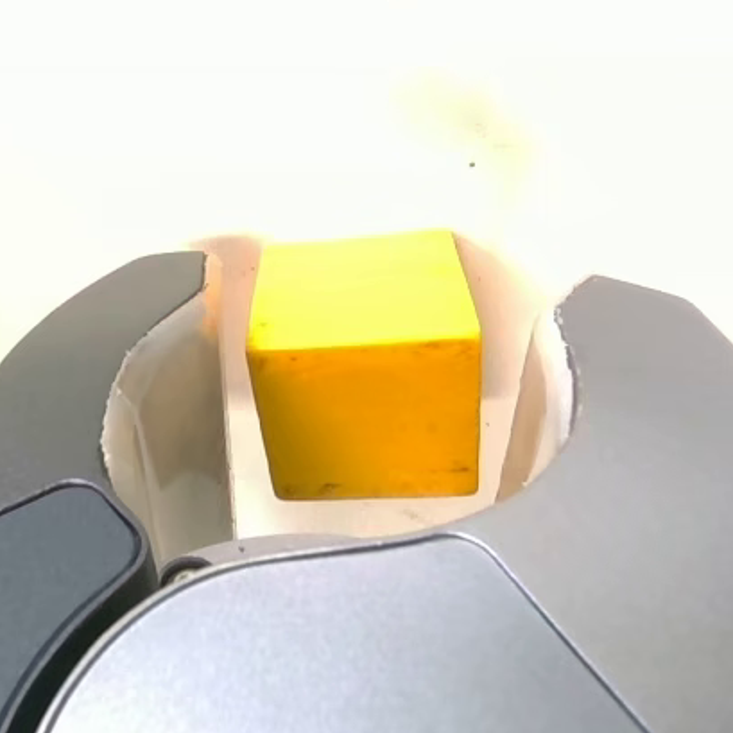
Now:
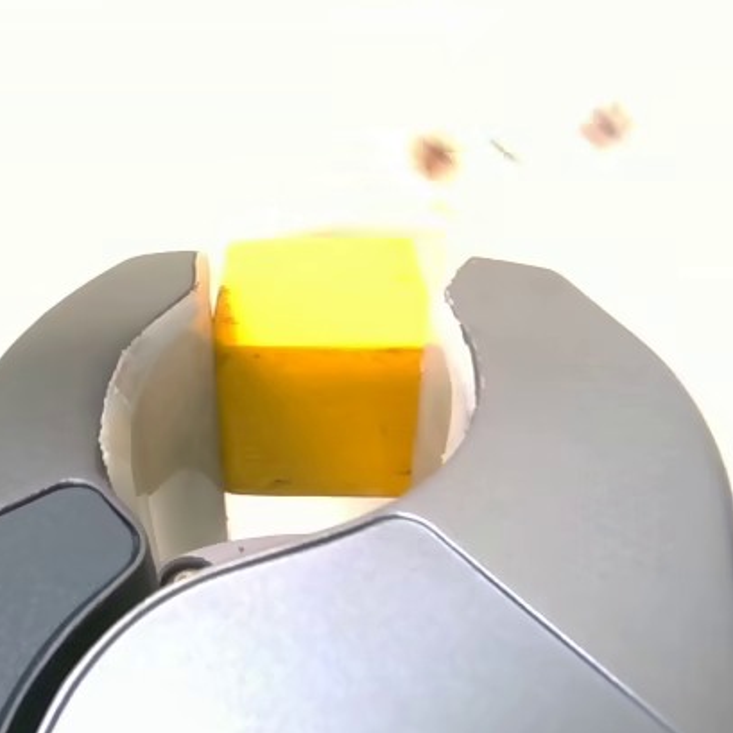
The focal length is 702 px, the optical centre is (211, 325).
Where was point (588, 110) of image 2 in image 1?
out of view
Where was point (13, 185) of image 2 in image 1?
out of view
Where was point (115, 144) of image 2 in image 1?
out of view
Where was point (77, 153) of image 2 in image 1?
out of view
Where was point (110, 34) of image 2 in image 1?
out of view
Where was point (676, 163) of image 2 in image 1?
out of view
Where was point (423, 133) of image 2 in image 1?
out of view
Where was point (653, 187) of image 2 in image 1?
out of view
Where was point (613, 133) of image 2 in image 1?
out of view
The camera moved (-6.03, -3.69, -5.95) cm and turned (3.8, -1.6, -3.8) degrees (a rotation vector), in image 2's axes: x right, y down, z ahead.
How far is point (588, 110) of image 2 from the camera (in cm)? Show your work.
Match in image 1: out of view, so can't triangulate
Estimated depth ≈ 16.7 cm
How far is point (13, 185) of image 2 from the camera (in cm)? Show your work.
Match in image 1: out of view, so can't triangulate
Estimated depth ≈ 20.8 cm
